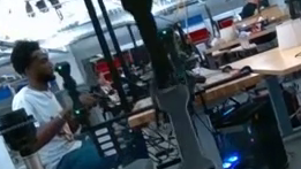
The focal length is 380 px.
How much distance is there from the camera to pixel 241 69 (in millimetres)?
2282

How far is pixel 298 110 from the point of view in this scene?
3.260 meters

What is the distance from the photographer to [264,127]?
102.46 inches

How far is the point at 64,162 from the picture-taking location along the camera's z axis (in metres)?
2.326

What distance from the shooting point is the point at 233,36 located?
442.4 cm

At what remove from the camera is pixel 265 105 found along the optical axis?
8.950 feet

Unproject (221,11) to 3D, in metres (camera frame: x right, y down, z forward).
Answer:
(0.972, -0.988, 5.004)

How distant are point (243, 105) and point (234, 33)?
182.4 cm

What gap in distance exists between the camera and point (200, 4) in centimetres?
497.4

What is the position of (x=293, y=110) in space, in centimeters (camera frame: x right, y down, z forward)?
(130.5, 23.7, 324.5)

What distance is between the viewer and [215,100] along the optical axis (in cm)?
207.0

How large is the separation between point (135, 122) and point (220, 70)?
822mm

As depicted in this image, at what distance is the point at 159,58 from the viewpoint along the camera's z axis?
735 millimetres

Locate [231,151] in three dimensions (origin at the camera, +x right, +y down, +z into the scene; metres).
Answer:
(0.560, 0.460, 2.505)
